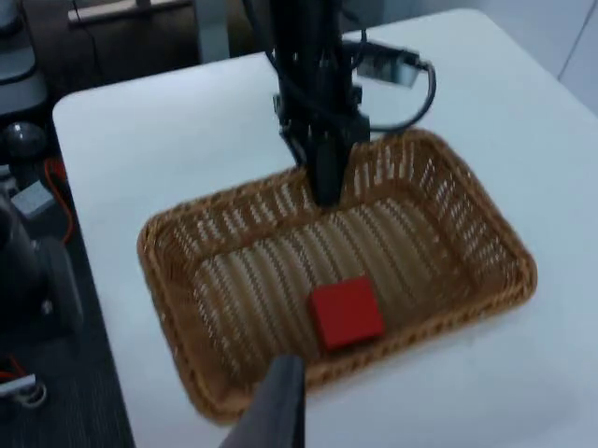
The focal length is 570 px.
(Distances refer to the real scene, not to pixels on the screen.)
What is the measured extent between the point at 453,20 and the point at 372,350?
0.70 metres

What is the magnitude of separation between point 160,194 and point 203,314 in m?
0.18

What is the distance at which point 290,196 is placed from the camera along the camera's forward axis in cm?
57.9

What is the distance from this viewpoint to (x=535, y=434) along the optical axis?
1.708 ft

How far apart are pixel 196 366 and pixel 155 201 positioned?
27.7cm

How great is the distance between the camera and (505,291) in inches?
20.57

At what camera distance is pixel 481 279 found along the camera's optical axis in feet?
1.90

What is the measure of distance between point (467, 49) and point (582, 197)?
32.5 centimetres

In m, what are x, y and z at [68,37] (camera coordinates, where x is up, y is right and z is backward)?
(0.740, -0.835, -2.095)

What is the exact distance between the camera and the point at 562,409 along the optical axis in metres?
0.54

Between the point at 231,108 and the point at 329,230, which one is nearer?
the point at 329,230

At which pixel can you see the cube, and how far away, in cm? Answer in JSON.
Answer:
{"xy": [346, 313], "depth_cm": 52.8}

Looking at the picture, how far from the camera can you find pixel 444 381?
0.55 m

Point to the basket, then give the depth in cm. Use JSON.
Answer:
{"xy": [495, 243], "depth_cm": 56.2}

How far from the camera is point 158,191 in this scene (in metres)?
0.68

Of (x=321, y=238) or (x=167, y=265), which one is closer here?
(x=167, y=265)

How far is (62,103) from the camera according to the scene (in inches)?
30.03

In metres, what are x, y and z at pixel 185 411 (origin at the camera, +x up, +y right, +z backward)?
(-0.154, -0.101, -0.514)

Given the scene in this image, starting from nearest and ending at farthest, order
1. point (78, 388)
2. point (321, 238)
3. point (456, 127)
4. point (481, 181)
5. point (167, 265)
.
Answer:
point (167, 265) → point (321, 238) → point (481, 181) → point (456, 127) → point (78, 388)
